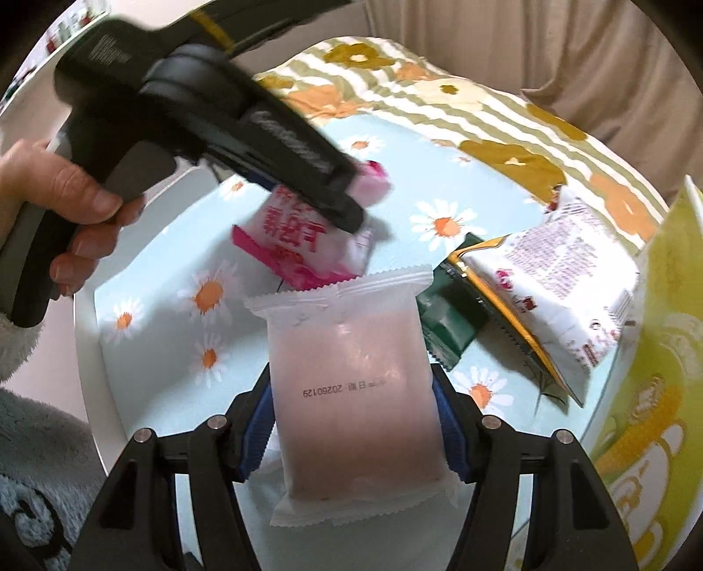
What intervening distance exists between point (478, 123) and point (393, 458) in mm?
801

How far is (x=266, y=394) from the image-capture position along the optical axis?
0.08m

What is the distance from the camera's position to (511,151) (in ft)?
1.63

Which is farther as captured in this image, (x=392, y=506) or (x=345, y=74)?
(x=345, y=74)

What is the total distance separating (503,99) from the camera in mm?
641

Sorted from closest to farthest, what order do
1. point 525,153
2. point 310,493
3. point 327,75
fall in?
point 310,493 < point 525,153 < point 327,75

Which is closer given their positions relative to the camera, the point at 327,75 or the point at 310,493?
the point at 310,493

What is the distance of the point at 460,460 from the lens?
0.194 ft

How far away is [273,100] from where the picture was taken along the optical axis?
0.07 m

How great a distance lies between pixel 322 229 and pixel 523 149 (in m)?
0.68

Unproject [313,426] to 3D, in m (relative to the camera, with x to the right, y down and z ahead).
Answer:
(-0.012, 0.038, 0.076)

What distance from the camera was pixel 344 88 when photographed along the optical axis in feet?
2.23

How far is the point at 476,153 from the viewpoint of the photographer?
487 millimetres

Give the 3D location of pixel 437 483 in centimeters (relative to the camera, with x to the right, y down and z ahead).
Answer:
(2.7, 5.9, 6.9)

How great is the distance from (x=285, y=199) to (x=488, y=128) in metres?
0.71

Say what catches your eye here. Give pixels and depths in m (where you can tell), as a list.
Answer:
- yellow-green carton [658,333]
- pale pink wrapped bar [355,373]: 0.083 m

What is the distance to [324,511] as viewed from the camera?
0.07 meters

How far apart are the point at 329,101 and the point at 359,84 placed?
0.20m
